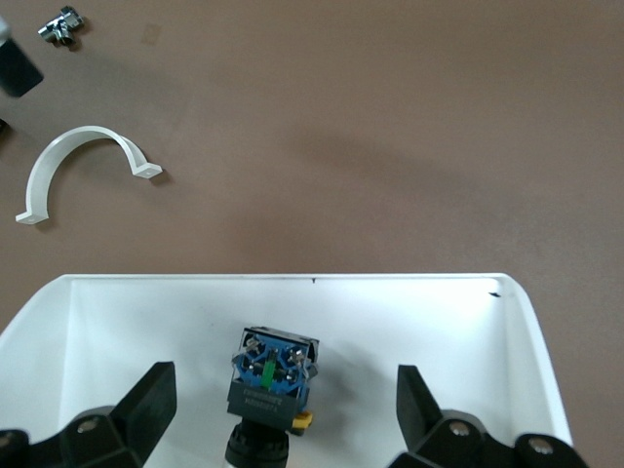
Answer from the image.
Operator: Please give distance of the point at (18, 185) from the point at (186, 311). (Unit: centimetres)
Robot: 45.8 centimeters
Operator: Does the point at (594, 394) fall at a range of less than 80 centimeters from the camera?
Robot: yes
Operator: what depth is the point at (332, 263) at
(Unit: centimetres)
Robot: 41.5 centimeters
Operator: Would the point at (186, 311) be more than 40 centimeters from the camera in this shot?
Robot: no
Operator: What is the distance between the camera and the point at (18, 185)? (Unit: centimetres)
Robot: 51.3 centimeters
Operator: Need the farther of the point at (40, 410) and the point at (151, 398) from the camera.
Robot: the point at (40, 410)
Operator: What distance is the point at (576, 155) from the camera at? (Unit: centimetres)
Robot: 38.0 centimeters
